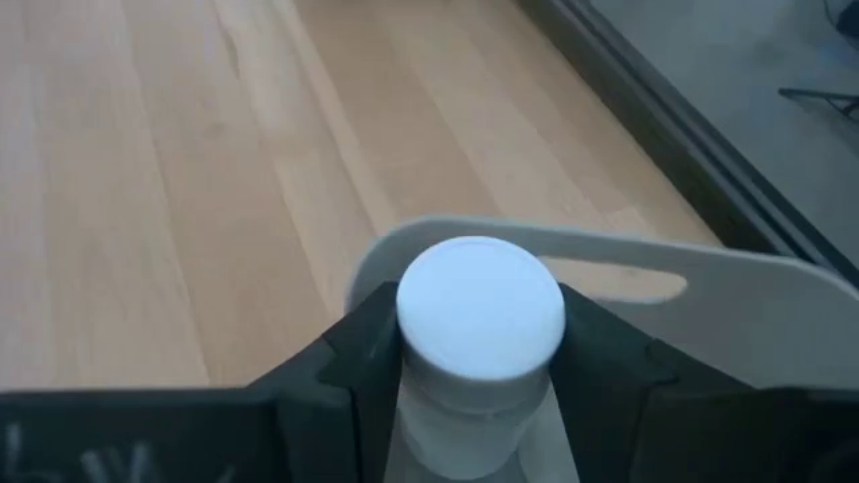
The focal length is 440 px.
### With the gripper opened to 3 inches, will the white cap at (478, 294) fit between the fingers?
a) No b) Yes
b

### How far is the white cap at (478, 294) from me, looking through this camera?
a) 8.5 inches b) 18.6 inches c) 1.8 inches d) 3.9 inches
d

